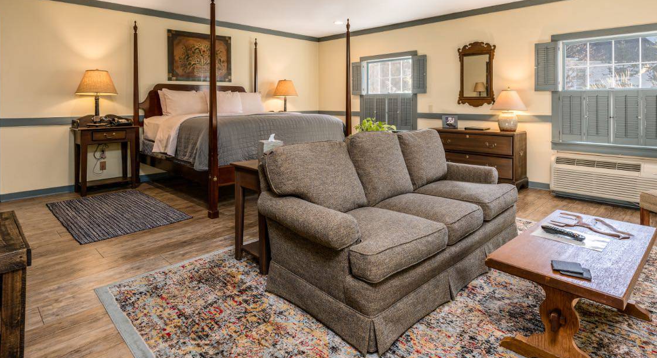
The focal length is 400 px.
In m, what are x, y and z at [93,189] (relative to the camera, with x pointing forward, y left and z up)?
(5.06, 3.00, -0.13)

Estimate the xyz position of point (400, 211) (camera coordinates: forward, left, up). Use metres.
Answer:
(2.50, -0.44, -0.20)

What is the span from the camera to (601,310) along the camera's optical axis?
222 cm

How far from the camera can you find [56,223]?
3.71 meters

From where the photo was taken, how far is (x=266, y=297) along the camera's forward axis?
2.33 metres

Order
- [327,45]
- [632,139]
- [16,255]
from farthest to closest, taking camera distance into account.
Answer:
[327,45] > [632,139] > [16,255]

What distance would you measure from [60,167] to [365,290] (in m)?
4.77

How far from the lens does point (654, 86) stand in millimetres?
4308

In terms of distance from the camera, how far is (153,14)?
17.8 feet

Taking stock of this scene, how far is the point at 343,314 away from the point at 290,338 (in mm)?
281

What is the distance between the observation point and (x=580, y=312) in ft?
7.22

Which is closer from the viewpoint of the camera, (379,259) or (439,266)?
(379,259)

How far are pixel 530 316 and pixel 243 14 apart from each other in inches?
208

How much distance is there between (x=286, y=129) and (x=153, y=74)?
2400mm

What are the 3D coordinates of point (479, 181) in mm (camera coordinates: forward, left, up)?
(3169, -1186, -19)

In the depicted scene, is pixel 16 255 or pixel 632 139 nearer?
pixel 16 255

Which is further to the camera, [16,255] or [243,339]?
[243,339]

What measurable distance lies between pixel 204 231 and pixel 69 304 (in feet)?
4.40

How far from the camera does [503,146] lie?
4980 millimetres

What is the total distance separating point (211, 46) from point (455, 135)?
3.36m

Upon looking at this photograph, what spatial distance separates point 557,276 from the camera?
1695 mm

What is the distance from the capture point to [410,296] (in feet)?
6.55

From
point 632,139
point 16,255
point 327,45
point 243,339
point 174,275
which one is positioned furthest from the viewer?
point 327,45
